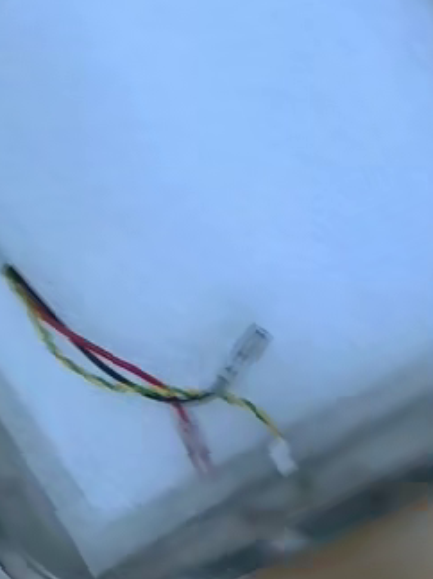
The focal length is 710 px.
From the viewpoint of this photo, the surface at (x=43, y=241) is 8.0 in away.
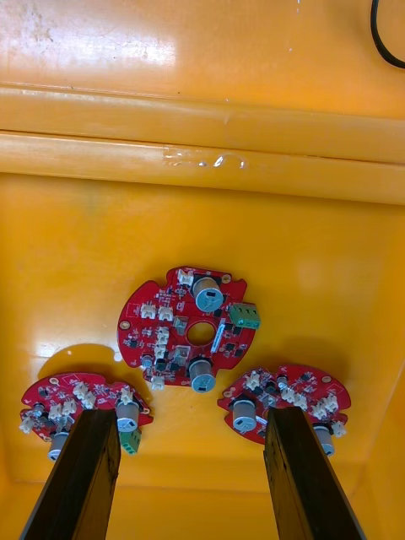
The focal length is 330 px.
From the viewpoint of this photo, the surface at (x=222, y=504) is 11.1 in away.
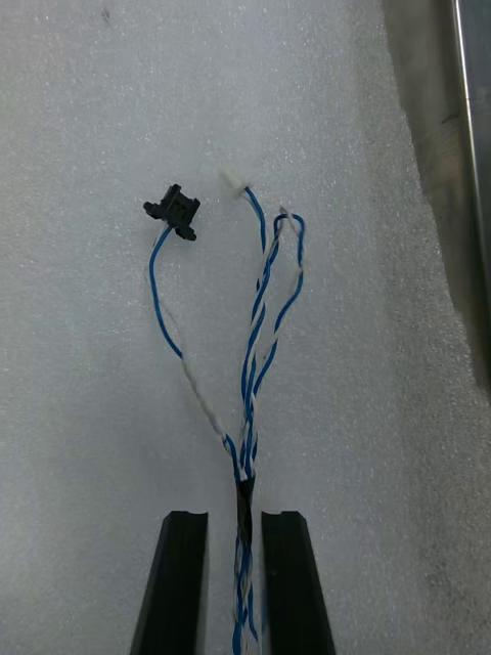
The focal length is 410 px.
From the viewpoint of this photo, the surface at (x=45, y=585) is 4.7 in away.
